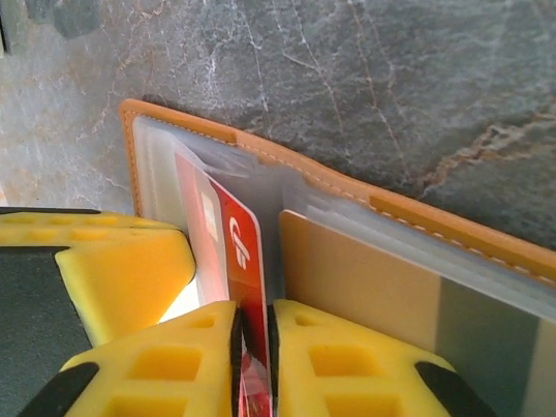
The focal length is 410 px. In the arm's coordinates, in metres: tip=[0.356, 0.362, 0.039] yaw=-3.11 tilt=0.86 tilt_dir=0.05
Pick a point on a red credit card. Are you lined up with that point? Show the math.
Red credit card: at (242, 242)
Spot straight below the gripper: (255, 317)
Error right in the image ≈ -0.002 m
Error up in the image ≈ 0.022 m
Image right, in the arm's axes = (cos(yaw), sin(yaw)) = (cos(-3.11), sin(-3.11)) = (-1.000, -0.032)
Image up, in the arm's axes = (-sin(yaw), cos(yaw)) = (0.032, -1.000)
Move = error right × image right + error up × image up = -0.002 × (-1.000, -0.032) + 0.022 × (0.032, -1.000) = (0.003, -0.022) m
New position = tip + move = (0.356, 0.362) + (0.003, -0.022) = (0.359, 0.340) m
Distance to move = √(0.003² + (-0.022)²) = 0.022 m
Lined up (within 0.02 m)? 0.022 ≥ 0.02, so no
